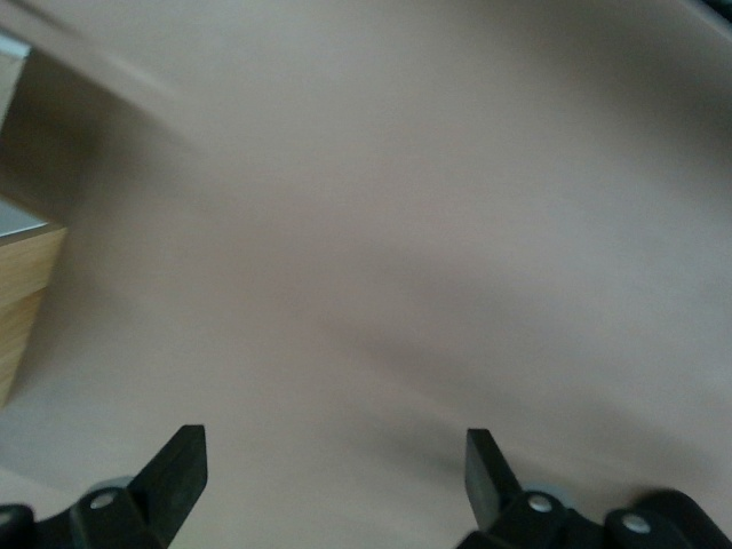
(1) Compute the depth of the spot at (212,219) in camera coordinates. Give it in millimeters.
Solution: 459mm
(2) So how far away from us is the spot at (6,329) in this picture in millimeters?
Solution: 450mm
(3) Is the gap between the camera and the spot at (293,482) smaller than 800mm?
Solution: yes
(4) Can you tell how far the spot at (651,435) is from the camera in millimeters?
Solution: 533mm
